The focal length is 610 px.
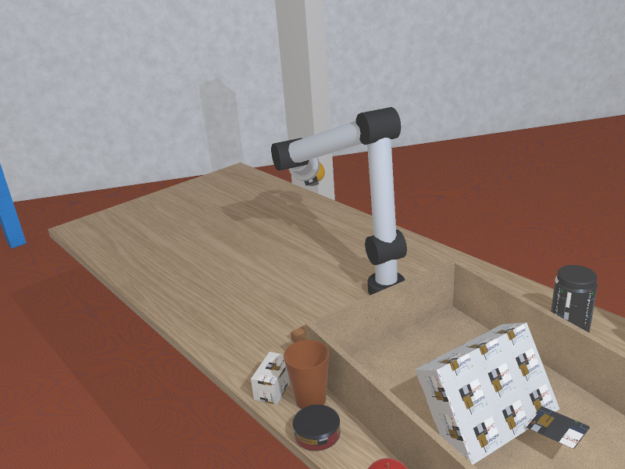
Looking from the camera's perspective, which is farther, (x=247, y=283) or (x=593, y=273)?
(x=247, y=283)

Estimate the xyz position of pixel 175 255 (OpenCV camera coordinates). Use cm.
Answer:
(-39.1, 6.1, 174.2)

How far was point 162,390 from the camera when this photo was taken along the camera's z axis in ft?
7.47

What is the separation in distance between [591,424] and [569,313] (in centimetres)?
24.8

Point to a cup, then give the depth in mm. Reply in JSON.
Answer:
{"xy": [311, 378], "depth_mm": 1113}

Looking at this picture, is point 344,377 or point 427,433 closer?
point 427,433

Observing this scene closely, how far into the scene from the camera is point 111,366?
2426 mm

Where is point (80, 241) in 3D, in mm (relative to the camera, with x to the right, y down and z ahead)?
(-707, 23, 1864)

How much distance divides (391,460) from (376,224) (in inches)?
22.98

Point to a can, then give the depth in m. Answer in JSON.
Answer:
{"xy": [316, 427], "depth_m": 1.075}

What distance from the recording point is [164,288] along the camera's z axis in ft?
5.22

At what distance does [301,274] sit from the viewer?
5.258 feet

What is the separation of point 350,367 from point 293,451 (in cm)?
18.4

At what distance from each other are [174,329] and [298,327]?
11.43 inches

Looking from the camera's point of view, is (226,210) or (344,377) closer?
(344,377)

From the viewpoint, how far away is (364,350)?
1304 mm

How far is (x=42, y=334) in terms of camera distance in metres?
2.65

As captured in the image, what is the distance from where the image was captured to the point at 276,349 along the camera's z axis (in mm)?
1332

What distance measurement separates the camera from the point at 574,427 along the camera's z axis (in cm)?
99.7

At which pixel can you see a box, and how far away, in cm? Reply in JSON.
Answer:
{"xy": [270, 379], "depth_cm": 116.7}
